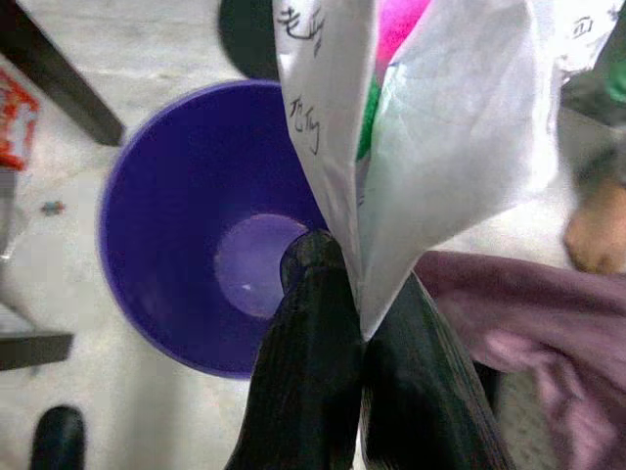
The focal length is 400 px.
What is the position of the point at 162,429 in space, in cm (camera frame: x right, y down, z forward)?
(-22.1, 28.7, 58.9)

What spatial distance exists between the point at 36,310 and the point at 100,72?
1.325ft

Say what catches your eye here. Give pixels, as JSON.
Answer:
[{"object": "purple bin", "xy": [175, 195]}, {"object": "paper wrapper", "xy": [440, 146]}]

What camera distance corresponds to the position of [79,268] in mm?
625

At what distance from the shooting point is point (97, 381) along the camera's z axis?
1.956 ft

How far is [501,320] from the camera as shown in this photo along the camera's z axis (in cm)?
34.2

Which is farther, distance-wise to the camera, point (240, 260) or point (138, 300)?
point (240, 260)

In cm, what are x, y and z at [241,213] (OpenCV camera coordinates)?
(-11.0, -3.0, 61.5)

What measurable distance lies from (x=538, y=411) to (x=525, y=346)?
0.07 metres

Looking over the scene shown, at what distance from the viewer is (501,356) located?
0.33m

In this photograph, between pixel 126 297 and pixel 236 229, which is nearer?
pixel 126 297

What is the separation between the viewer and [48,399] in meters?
0.59

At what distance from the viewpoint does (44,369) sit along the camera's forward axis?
1.960 ft

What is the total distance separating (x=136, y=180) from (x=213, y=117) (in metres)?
0.10

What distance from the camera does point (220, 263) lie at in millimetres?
619

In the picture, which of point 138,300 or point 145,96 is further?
point 145,96

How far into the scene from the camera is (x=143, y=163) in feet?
1.20

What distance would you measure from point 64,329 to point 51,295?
0.187 ft
